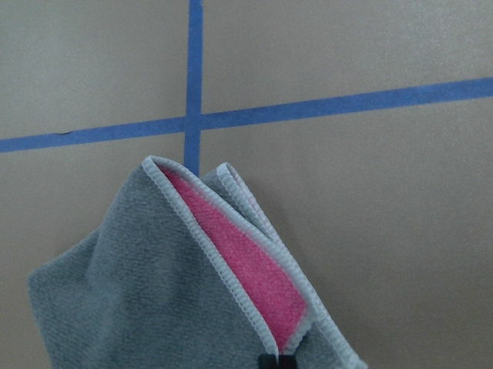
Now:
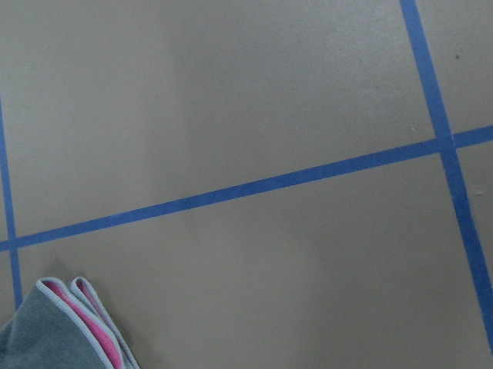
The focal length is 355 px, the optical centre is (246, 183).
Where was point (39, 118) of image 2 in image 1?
out of view
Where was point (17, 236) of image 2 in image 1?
[201, 113]
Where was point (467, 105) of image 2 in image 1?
out of view
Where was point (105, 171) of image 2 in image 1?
[394, 22]
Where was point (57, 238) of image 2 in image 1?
[282, 121]
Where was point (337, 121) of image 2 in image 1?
out of view
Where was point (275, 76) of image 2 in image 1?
out of view
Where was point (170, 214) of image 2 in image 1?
out of view
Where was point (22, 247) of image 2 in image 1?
[207, 129]
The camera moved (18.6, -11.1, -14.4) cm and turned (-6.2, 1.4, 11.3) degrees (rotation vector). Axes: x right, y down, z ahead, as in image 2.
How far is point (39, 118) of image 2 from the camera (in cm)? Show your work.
Match in image 1: out of view, so can't triangulate
Depth by eye ≈ 35.5 cm
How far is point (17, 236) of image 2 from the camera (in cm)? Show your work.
Match in image 1: (201, 113)
Lens distortion: small
With the camera's turn undone = (201, 113) rotated by (6.2, -1.4, -11.3) degrees = (174, 83)
Parallax in x = 174 − 17 = 157 px
Pixels from centre = 174 − 246 = -72 px
Depth = (focal length × move right − pixels from centre × move ahead) ÷ parallax = (355 × 18.6 − (-72) × (-14.4)) ÷ 157 = (6603 − 1036.8) ÷ 157 = 5566.2 ÷ 157 = 35.5 cm
